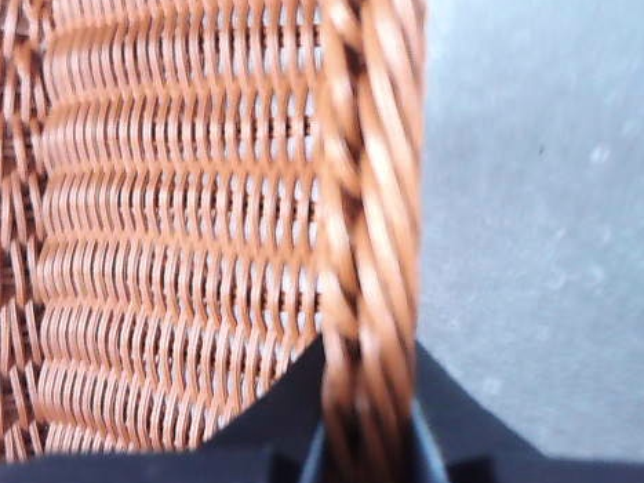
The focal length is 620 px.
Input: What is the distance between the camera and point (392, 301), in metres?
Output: 0.086 m
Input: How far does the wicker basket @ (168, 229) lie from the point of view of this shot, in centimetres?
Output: 20.8 cm
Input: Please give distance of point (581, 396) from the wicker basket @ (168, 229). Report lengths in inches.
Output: 11.0 in
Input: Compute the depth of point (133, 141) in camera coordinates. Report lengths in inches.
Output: 8.5 in
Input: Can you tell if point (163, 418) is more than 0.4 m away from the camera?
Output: no
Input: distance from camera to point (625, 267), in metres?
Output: 0.387 m
